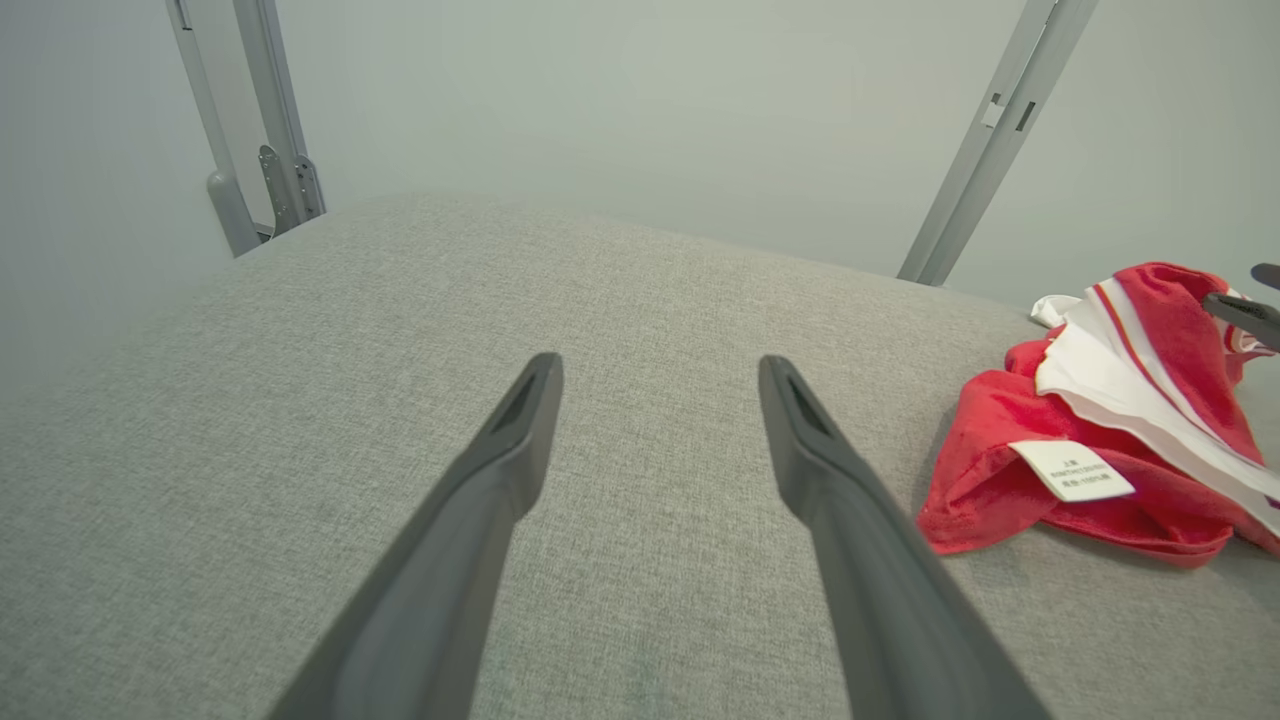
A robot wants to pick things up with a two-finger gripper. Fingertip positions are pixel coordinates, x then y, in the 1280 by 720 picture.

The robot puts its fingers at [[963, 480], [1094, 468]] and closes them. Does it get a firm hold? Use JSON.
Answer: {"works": true}

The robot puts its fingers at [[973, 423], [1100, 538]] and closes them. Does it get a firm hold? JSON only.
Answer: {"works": false, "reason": "slips"}

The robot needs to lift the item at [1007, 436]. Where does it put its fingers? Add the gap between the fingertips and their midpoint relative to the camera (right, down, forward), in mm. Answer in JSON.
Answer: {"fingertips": [[1001, 401], [1102, 582]], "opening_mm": 89, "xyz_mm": [159, 52, 185]}

